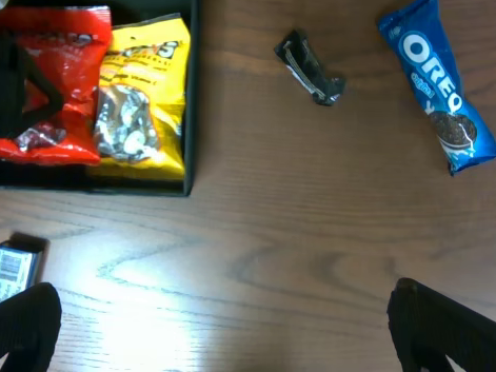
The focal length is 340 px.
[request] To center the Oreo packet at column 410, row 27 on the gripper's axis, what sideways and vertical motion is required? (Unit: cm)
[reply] Right by 18.3 centimetres / up by 6.9 centimetres
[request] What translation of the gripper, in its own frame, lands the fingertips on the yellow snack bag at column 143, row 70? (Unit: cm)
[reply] Left by 6.9 centimetres / up by 3.5 centimetres / forward by 23.8 centimetres
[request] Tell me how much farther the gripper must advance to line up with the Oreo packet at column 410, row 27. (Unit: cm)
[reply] 29.4 centimetres
